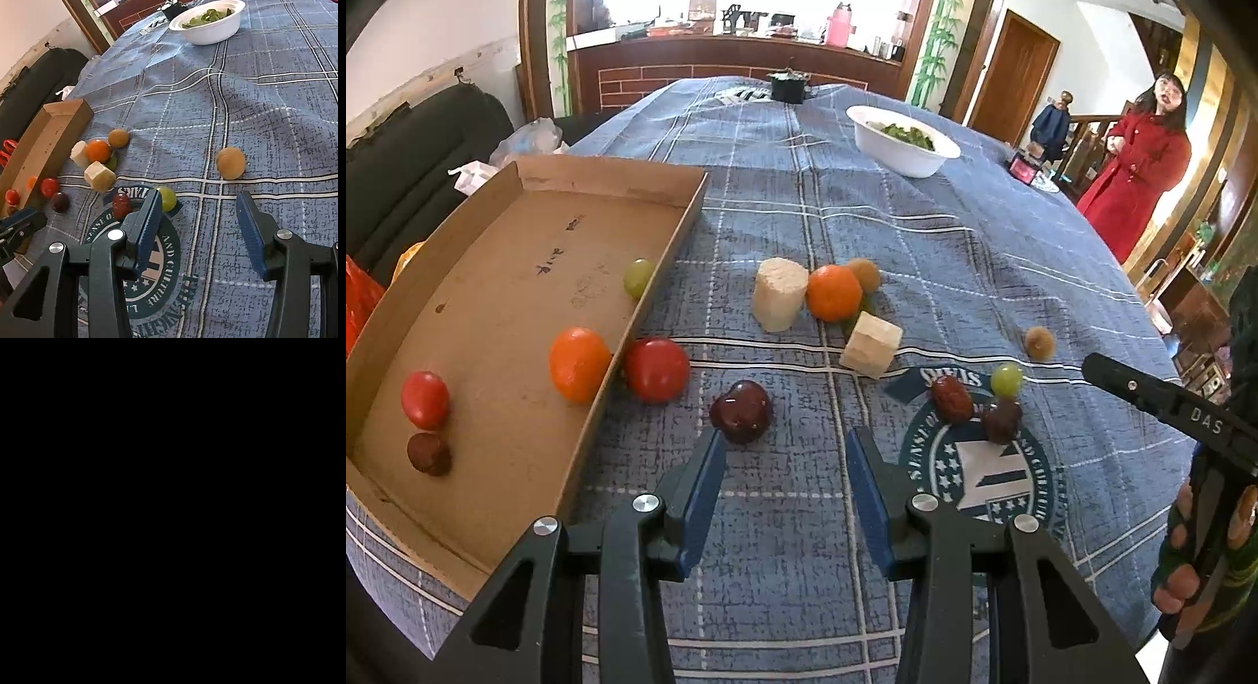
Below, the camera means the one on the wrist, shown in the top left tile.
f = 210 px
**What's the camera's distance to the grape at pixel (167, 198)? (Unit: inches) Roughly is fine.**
Maybe 7 in.

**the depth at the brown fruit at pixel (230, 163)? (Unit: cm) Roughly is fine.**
The brown fruit at pixel (230, 163) sits about 17 cm away.

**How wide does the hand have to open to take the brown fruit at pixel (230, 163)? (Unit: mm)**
Just about 26 mm.

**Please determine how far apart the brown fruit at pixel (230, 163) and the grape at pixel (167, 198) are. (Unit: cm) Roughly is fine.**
Straight line: 6 cm.

